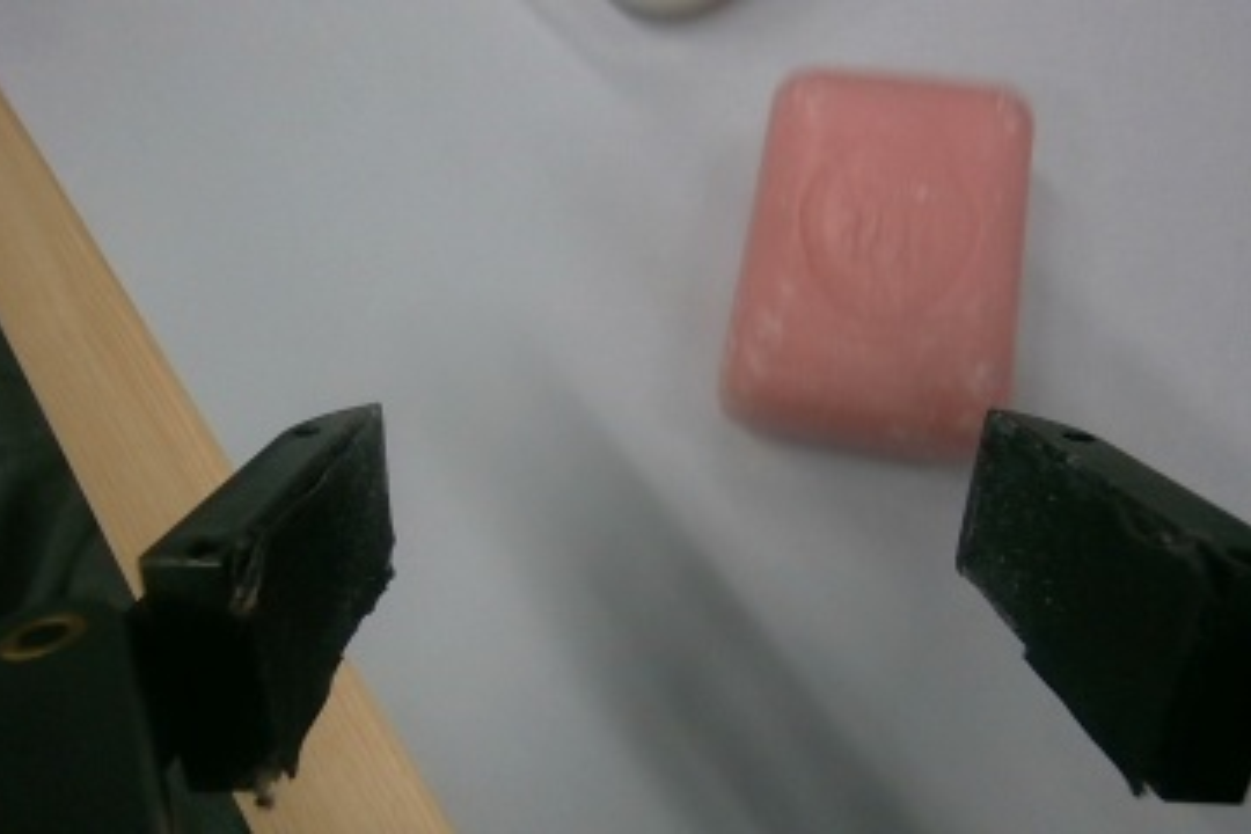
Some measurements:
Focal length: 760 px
How wide should I open the fingers to get around the pink soap bar at 870,356? Tell me briefly.
Roughly 51 millimetres.

